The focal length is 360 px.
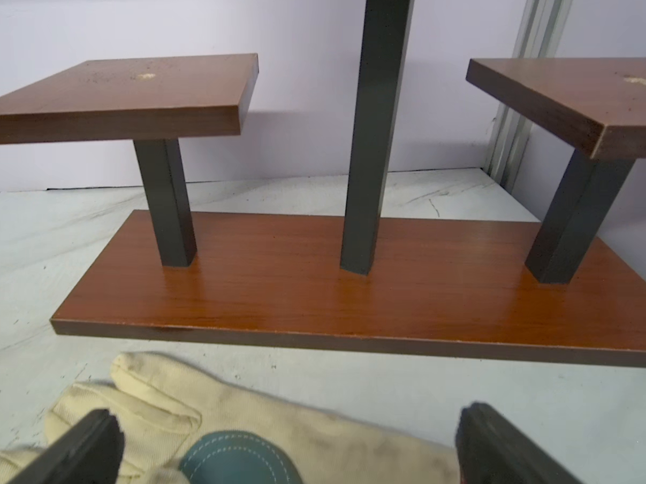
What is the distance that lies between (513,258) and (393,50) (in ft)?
0.699

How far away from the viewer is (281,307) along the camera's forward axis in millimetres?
277

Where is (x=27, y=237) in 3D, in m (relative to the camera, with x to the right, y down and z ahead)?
(-0.317, -0.005, 0.353)

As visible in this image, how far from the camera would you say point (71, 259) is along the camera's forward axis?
0.329m

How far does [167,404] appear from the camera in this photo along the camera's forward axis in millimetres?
217

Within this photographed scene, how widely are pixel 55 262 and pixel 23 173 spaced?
180 mm

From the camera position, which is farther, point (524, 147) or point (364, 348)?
point (524, 147)

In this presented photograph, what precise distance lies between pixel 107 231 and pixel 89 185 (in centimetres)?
11.1

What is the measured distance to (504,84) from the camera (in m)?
0.247

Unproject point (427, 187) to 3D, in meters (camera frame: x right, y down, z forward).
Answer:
(0.128, -0.065, 0.465)

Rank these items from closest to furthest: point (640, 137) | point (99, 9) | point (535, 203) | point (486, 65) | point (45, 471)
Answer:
1. point (45, 471)
2. point (640, 137)
3. point (486, 65)
4. point (99, 9)
5. point (535, 203)

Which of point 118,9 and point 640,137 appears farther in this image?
point 118,9

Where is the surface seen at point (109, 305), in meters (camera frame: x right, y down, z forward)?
(-0.167, 0.046, 0.267)

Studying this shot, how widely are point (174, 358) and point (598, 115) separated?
0.283 metres

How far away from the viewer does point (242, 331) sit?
258 millimetres

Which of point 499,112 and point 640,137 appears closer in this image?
point 640,137

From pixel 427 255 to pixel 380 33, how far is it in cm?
18.8

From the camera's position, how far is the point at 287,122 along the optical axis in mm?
433

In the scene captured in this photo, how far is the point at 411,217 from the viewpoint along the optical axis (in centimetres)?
41.1

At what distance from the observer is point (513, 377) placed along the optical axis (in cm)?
26.2

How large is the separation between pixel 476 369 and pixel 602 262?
6.50 inches

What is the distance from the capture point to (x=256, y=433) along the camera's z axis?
20.9cm

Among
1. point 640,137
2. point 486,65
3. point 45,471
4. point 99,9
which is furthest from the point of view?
point 99,9
